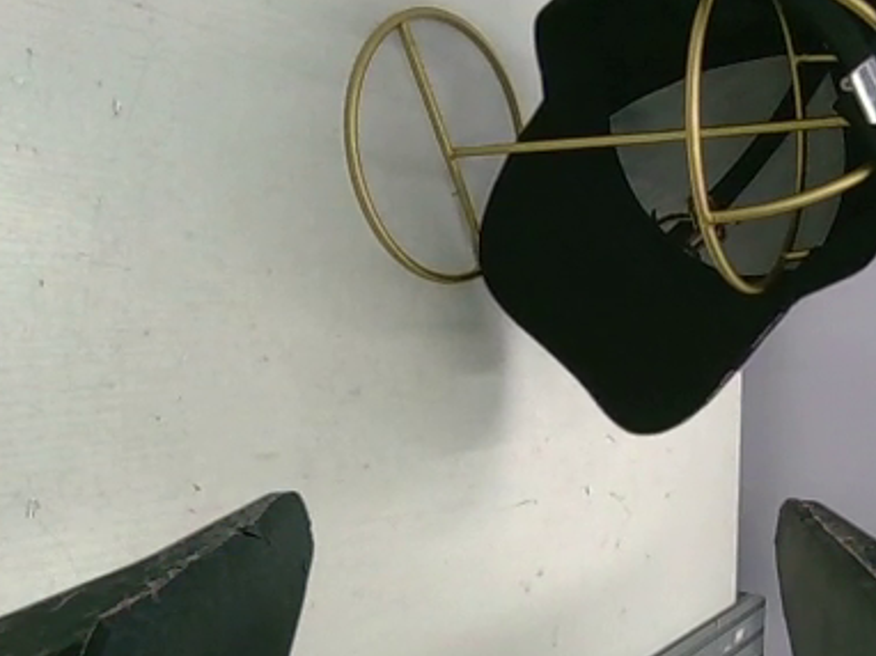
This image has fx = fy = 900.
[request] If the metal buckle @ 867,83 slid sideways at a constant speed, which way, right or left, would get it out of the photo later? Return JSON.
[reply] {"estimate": "left"}
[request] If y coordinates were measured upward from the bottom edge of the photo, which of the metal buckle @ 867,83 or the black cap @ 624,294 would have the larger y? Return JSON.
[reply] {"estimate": "the metal buckle"}
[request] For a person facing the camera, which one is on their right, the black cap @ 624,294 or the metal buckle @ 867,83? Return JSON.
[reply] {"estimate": "the black cap"}
